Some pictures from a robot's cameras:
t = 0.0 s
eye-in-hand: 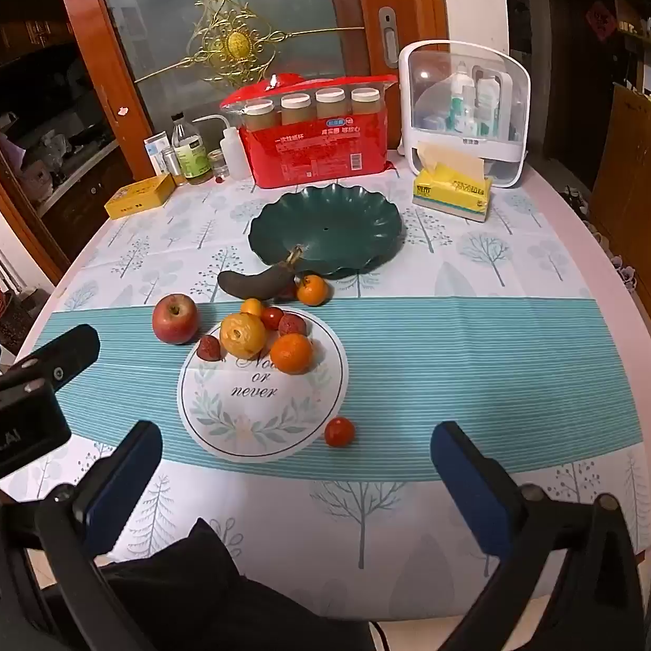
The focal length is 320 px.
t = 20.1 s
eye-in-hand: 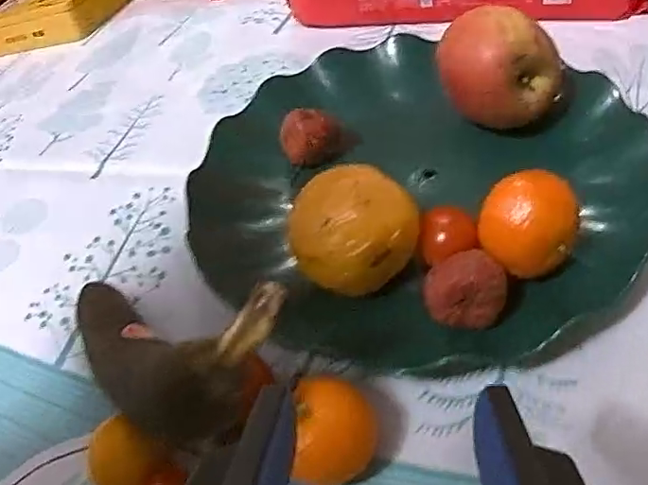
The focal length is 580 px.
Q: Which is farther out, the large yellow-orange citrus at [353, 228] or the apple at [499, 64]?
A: the apple
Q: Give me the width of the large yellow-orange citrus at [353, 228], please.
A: 5.4 cm
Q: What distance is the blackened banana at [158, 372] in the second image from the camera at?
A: 18.0 cm
